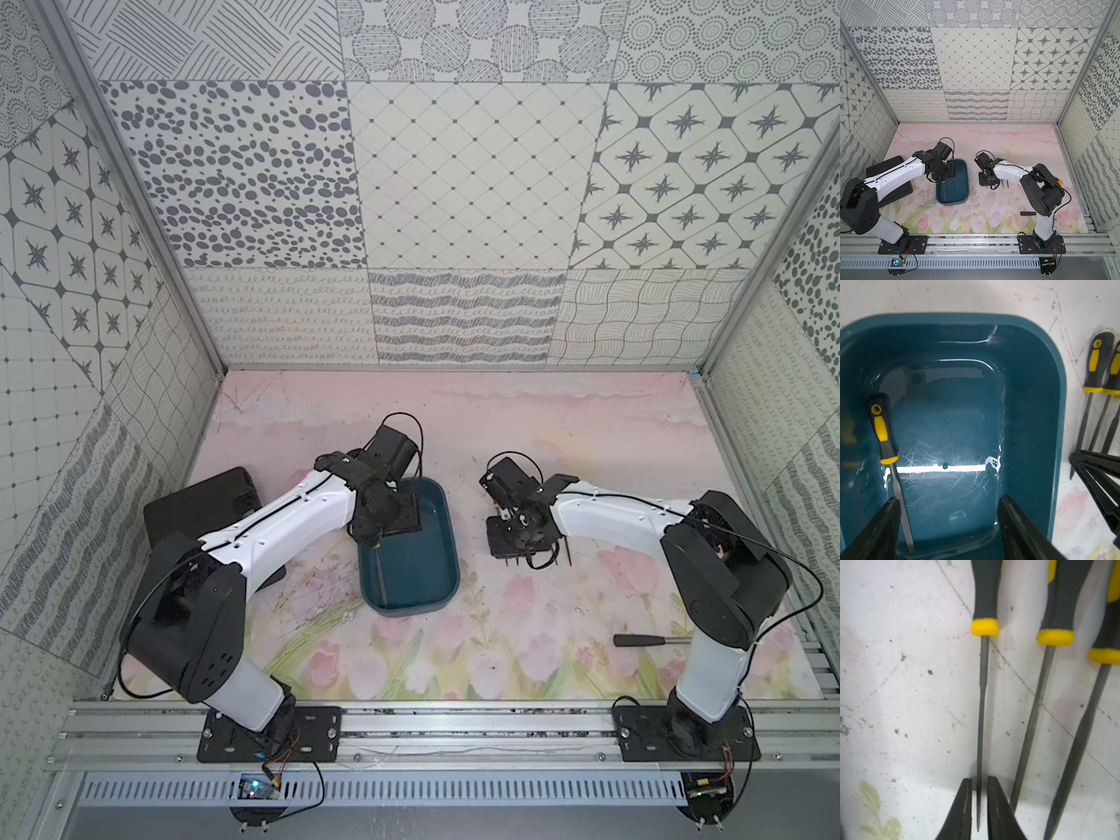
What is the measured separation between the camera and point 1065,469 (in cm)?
24.8

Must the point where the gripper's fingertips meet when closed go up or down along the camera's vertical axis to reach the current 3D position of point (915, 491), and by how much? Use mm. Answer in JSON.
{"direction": "down", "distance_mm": 25}

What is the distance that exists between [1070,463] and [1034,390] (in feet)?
0.47

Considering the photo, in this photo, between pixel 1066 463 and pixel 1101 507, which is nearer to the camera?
pixel 1101 507

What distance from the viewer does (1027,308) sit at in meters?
0.17

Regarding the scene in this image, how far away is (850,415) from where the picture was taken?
105 millimetres

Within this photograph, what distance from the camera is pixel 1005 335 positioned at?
11.4 cm

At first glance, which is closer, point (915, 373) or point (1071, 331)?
point (915, 373)

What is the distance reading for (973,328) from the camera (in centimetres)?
9.9

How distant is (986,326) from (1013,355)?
1.96 inches

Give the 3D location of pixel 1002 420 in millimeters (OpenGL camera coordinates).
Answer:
(23, -1, -185)

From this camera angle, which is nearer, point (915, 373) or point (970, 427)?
point (915, 373)

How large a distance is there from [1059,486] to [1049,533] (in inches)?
4.25

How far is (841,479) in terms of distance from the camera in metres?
0.09

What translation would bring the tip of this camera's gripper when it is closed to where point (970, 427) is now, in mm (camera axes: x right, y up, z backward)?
(7, 41, -79)

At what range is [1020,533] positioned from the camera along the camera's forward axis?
0.07 metres

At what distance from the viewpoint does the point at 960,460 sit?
17.8 centimetres

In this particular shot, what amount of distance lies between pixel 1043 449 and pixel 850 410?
160mm

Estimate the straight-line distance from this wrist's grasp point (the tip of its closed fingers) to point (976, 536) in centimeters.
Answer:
14.6

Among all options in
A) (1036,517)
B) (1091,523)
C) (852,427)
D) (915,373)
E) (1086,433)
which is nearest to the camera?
(852,427)

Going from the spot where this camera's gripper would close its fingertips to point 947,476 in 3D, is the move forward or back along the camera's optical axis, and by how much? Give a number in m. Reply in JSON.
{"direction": "forward", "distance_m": 0.082}

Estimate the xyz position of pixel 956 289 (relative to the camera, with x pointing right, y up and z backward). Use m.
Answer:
(-0.023, 0.114, -0.142)

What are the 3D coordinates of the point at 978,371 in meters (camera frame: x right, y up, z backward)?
(-0.003, 0.047, -0.163)

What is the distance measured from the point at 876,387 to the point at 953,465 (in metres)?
0.11

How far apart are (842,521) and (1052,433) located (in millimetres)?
159

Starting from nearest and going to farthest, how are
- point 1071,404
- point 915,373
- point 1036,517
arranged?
point 915,373 < point 1036,517 < point 1071,404

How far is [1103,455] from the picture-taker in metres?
0.22
